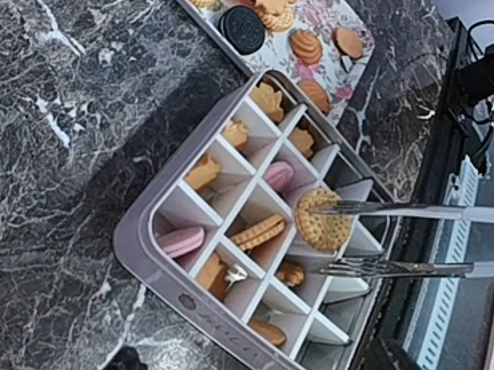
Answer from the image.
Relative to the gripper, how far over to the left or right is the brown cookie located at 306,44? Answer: right 5.5 centimeters
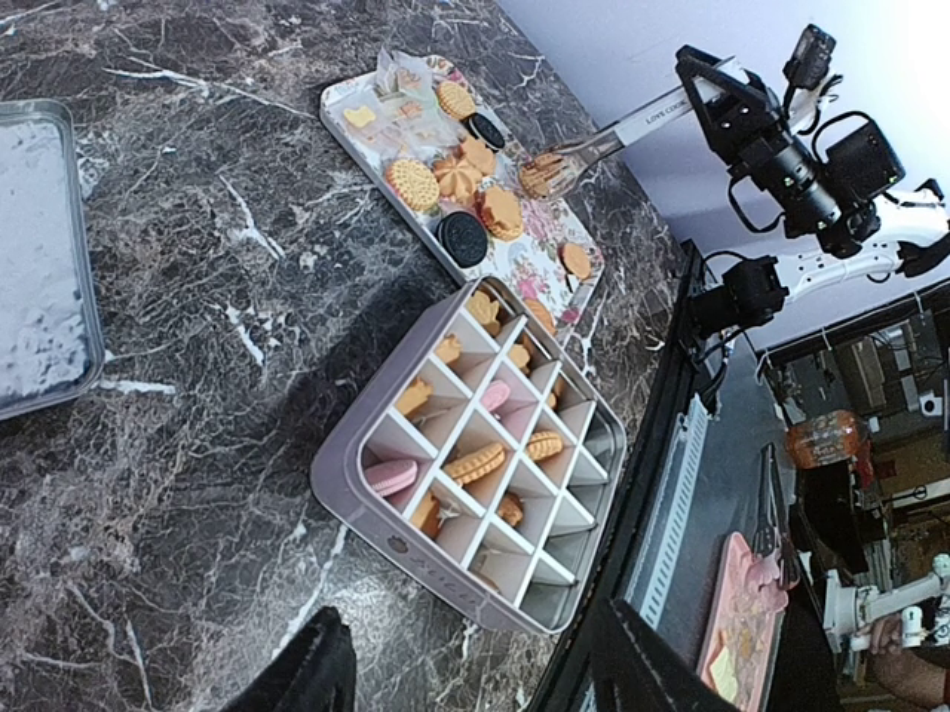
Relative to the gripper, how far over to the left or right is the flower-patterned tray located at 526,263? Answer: right 5.5 centimeters
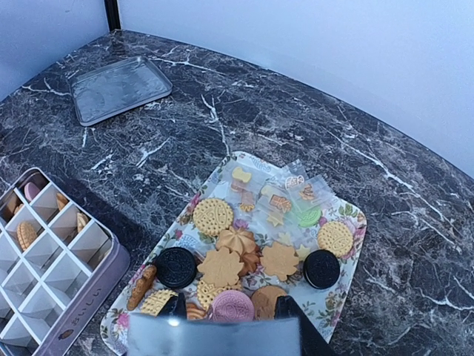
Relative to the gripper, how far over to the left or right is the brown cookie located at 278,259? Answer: right 5.2 centimeters
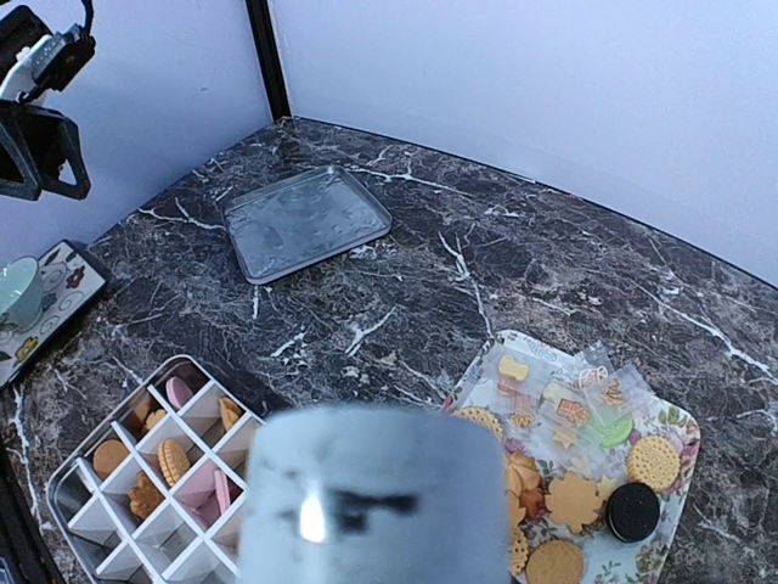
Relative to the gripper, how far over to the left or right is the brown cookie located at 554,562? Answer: right 11.8 centimeters
